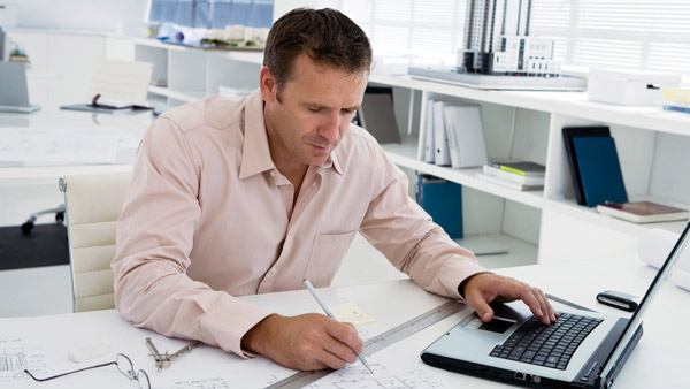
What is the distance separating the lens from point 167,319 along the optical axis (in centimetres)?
120

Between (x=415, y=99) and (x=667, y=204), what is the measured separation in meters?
1.49

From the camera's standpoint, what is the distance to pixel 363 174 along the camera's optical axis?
1.65 m

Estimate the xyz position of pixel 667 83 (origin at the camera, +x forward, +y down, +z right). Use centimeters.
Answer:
(228, -34, 100)

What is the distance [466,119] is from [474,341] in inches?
65.1

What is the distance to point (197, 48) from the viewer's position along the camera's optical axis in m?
4.64

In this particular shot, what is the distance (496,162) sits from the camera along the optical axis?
262cm

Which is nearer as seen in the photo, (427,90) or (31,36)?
(427,90)

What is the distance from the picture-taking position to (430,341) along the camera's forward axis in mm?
1266

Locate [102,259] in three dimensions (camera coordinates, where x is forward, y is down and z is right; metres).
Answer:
(1.65, 0.15, -0.54)

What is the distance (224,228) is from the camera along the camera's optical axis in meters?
1.49

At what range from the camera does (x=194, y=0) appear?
6723 millimetres

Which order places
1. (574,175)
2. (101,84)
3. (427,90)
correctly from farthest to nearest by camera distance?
(101,84), (427,90), (574,175)

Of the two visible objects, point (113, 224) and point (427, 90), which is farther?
point (427, 90)

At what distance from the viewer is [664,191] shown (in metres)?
2.43

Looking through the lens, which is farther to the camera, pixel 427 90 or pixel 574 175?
pixel 427 90

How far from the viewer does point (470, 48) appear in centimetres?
277

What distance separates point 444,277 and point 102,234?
77 centimetres

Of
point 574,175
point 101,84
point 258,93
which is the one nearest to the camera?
point 258,93

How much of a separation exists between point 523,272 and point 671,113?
761mm

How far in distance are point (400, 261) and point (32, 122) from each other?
211cm

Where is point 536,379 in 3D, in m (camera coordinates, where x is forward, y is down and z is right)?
(1.10, 0.28, 0.29)

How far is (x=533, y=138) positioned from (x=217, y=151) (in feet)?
5.88
